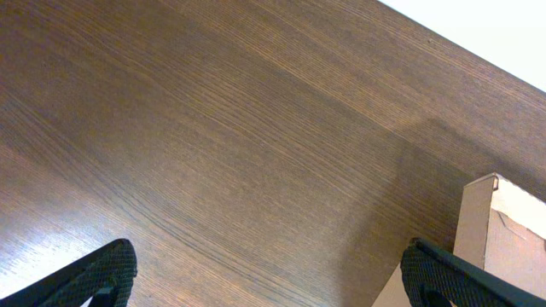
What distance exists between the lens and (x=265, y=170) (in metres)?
0.370

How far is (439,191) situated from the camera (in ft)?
1.212

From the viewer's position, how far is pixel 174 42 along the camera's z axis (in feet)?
1.236

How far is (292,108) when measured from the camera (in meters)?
0.373

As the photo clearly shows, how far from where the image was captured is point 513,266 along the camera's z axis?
30.0cm

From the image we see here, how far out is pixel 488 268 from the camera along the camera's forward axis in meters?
0.288

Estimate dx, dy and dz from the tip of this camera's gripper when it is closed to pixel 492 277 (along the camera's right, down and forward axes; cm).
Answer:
(5.3, -0.4, -3.0)

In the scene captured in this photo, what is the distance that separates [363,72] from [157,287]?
0.398 meters

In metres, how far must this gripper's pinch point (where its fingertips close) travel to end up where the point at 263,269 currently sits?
0.294

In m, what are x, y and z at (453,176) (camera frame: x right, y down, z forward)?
(0.241, 0.030, 0.370)

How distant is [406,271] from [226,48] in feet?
1.167

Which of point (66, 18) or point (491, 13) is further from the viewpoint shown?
point (66, 18)

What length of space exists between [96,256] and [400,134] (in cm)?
37.3

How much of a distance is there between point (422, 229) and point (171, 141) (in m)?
0.356

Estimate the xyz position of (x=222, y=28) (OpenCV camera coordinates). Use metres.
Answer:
(-0.072, -0.172, 0.378)

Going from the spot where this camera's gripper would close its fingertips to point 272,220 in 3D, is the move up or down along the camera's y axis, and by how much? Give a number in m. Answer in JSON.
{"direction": "down", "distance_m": 0.054}

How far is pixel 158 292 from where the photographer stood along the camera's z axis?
0.362 m

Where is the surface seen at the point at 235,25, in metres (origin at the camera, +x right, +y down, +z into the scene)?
(-0.054, -0.177, 0.378)

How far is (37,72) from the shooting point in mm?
374

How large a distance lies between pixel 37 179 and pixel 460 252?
0.519 metres

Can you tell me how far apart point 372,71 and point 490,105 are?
168 millimetres

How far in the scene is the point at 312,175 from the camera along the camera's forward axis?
370 millimetres

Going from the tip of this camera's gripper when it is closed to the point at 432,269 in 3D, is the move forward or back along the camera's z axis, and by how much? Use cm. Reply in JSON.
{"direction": "back", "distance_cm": 1.7}

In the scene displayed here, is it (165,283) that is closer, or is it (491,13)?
(491,13)
